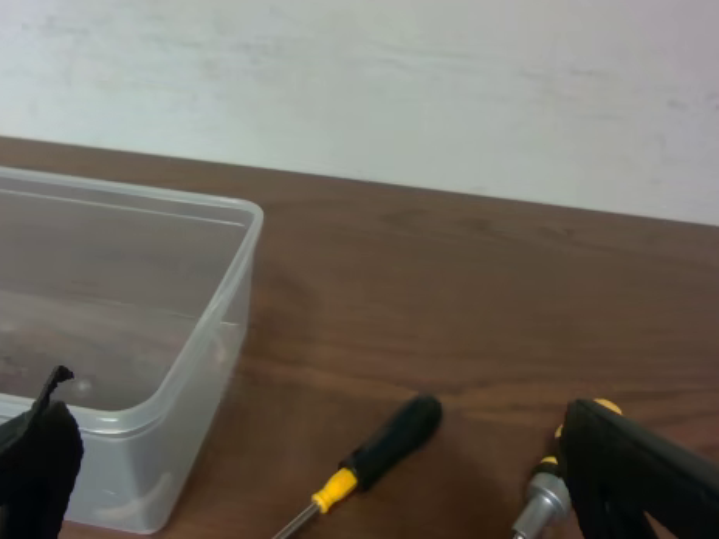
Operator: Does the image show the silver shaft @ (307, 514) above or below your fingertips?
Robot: In the image, the silver shaft @ (307, 514) is below the fingertips.
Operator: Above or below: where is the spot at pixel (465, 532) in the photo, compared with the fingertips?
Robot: The spot at pixel (465, 532) appears below the fingertips in the photo.
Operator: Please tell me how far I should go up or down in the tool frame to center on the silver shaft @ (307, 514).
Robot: The gripper should go 15.0 cm down.
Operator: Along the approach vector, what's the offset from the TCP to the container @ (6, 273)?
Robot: It's 25.8 cm.
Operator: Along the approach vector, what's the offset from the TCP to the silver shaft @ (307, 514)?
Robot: It's 10.3 cm.
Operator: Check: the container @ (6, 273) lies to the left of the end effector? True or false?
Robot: true
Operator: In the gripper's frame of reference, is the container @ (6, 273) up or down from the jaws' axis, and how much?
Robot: You'd move 9.2 cm down.
